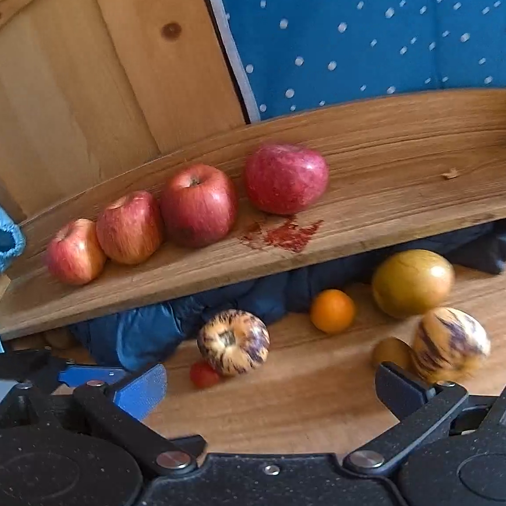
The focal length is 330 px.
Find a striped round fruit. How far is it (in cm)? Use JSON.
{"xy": [232, 341], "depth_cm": 23.5}
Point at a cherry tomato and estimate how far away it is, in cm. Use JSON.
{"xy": [203, 374], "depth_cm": 25.0}
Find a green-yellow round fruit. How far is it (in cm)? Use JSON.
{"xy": [412, 282], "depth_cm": 22.3}
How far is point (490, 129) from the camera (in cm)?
26.9
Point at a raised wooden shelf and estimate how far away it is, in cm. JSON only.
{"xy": [421, 193], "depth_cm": 25.4}
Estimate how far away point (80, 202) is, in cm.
30.5
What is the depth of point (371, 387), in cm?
22.1
